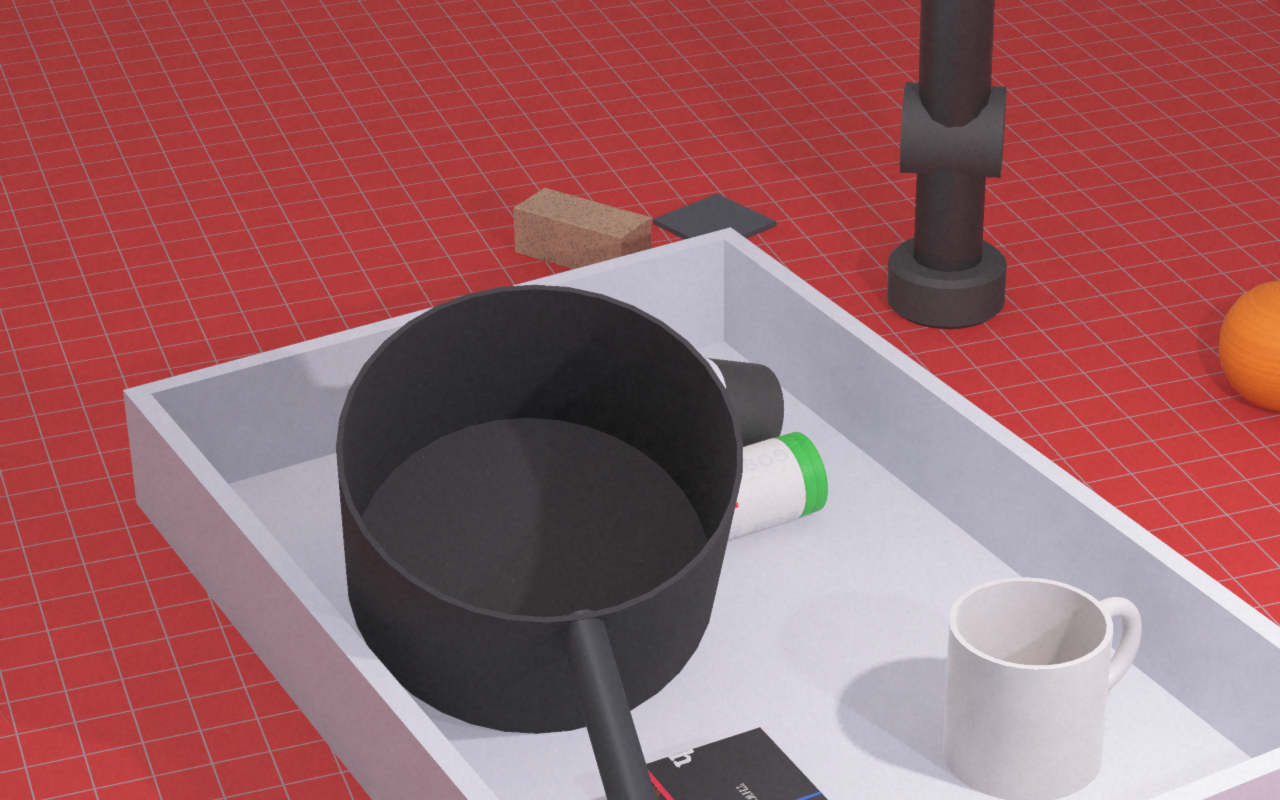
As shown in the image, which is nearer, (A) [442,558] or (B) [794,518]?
(A) [442,558]

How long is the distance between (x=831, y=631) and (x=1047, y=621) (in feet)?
0.454

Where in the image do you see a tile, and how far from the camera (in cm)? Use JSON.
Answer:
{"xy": [714, 218], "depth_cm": 193.1}

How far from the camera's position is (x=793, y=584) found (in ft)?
5.045

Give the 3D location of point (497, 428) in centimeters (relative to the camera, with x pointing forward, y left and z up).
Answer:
(152.3, 7.7, -1.5)

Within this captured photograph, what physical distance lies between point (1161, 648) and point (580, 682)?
1.059 feet

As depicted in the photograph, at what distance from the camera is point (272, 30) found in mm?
2248

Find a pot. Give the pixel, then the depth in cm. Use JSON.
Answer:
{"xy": [538, 512], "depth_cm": 149.4}

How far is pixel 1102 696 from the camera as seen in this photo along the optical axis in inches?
53.59

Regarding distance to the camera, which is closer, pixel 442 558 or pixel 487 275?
pixel 442 558

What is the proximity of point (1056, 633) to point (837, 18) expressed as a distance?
0.948 meters

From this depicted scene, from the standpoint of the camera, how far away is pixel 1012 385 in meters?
1.732

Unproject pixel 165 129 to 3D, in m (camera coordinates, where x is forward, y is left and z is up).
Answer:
(2.083, 0.350, 0.200)

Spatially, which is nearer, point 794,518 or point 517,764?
point 517,764

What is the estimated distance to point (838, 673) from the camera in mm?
1464

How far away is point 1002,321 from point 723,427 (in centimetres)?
43.4

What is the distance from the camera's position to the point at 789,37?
2220 millimetres

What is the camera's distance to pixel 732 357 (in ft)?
5.779

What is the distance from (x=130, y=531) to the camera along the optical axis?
5.249 ft
